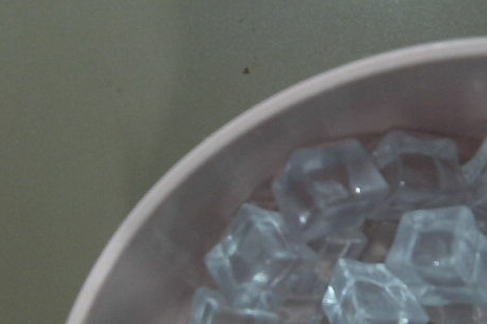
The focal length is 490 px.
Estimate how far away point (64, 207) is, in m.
0.211
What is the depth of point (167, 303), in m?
0.136
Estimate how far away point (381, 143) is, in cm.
13.3
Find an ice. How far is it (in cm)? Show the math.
Position in the image: (442, 255)
Opposite edges: (439, 209), (442, 305)
Size in the image = sqrt((442 - 439)**2 + (305 - 209)**2) = 96 px
True size ~ 2.9 cm
Depth = focal length * true size / size in the image = 490 * 2.9 / 96 = 14.8 cm
